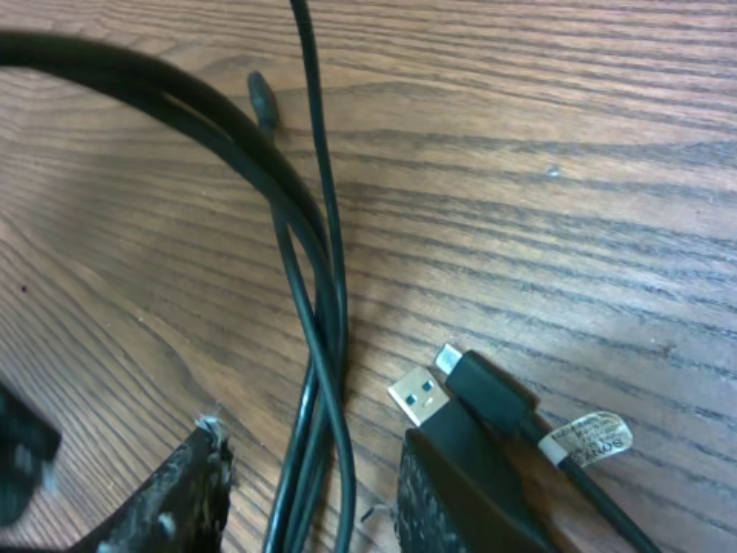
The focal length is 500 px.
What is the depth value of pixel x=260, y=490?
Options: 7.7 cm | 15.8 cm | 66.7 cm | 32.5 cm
15.8 cm

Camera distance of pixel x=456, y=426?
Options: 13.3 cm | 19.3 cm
13.3 cm

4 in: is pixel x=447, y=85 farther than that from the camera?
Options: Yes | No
Yes

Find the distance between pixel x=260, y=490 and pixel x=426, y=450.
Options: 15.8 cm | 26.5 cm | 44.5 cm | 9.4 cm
9.4 cm

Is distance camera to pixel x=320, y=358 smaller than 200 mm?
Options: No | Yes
Yes

